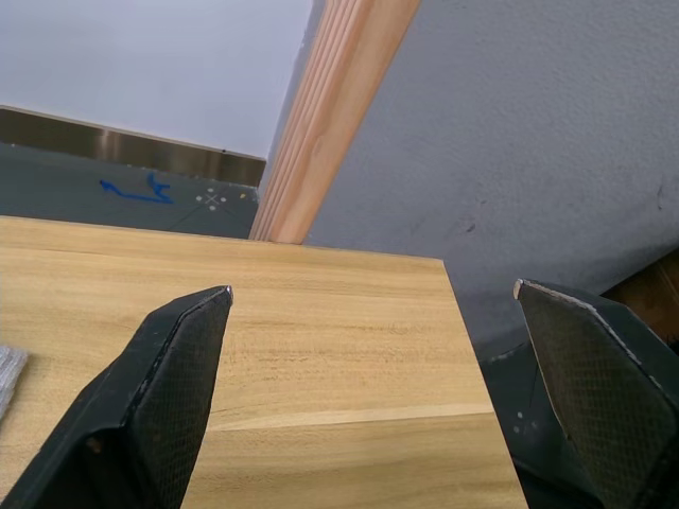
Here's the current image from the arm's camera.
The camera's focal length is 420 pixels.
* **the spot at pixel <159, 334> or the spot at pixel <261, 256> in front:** spot at pixel <159, 334>
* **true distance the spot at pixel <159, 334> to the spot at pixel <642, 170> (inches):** 25.4
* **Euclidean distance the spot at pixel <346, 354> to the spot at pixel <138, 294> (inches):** 3.9
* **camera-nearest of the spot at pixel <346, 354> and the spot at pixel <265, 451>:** spot at pixel <265, 451>
